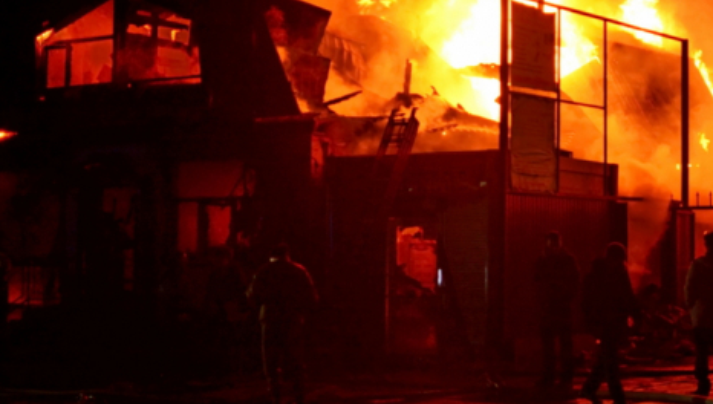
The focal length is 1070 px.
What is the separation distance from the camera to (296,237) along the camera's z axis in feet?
55.9

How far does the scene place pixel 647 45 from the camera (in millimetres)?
28151

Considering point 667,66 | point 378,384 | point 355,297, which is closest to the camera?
point 378,384

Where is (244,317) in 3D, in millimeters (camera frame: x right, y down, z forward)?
(-1746, 1793, 16618)

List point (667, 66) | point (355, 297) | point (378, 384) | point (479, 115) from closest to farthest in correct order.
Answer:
point (378, 384) → point (355, 297) → point (479, 115) → point (667, 66)

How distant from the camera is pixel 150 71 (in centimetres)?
1855

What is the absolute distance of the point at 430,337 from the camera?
16648 mm

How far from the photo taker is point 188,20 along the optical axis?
1849cm

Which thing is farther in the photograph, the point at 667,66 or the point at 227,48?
the point at 667,66

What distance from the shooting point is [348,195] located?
17.0 meters

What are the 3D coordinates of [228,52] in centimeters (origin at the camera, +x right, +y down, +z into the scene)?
(-217, -253, 1817)

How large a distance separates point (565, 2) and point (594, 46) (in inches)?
55.2

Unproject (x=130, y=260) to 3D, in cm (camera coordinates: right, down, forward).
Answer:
(-407, 106, 1933)

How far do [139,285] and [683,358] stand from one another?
29.5ft

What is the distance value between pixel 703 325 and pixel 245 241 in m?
8.17

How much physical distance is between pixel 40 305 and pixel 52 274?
1.97ft

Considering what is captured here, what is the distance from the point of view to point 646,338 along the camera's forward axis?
18.1 meters

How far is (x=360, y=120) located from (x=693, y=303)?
28.2 ft

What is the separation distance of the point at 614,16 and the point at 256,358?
20.5m

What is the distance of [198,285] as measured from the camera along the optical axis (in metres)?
18.1

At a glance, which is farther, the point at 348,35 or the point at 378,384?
the point at 348,35

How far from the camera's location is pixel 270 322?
10913mm

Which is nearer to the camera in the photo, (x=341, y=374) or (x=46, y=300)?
(x=341, y=374)
